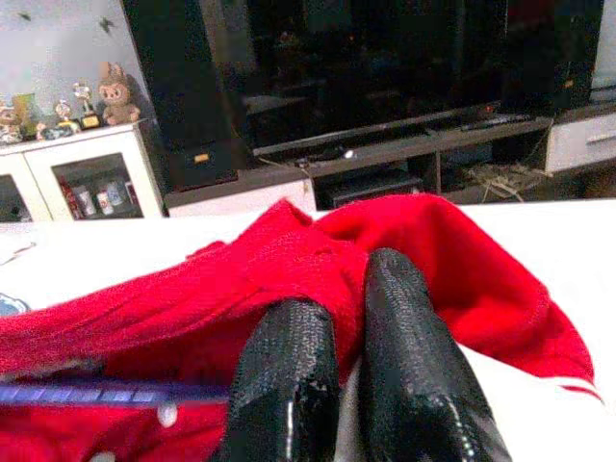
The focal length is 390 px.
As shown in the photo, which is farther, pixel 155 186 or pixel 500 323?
pixel 155 186

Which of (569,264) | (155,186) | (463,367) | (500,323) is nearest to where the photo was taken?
(463,367)

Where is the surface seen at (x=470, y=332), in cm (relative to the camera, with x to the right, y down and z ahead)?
(4.9, 3.1, 11.6)

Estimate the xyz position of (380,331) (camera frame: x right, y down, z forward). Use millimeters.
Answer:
(13, 18, 67)

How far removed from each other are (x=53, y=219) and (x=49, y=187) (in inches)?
4.42

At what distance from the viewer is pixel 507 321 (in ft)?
0.37

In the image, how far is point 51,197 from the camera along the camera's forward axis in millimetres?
1252

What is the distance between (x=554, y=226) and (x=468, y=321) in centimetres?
49.2

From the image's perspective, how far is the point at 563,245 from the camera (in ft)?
1.55

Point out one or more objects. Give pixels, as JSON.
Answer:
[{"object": "purple bar", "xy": [97, 393]}]

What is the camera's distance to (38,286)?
2.134ft

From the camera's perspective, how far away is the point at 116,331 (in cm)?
9.4

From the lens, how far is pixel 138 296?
3.65 inches

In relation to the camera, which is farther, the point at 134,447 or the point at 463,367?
the point at 134,447

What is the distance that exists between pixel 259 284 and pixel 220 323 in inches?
0.82

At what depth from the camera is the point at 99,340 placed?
0.315 ft

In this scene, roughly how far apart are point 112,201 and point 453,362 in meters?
1.49

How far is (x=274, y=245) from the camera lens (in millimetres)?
88
